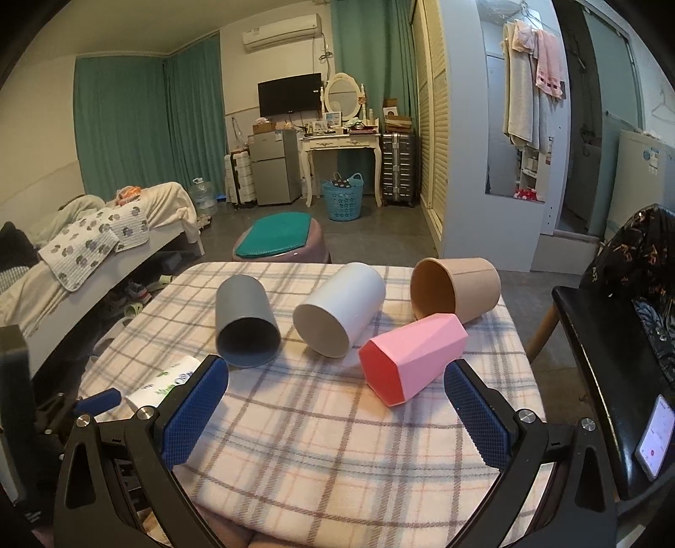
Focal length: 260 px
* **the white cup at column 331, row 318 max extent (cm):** 11.4
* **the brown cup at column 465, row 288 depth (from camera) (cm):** 25.0
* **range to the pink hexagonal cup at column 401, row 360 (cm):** 19.3
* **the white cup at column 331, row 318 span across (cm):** 6.5
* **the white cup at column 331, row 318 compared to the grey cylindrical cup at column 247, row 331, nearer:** white cup
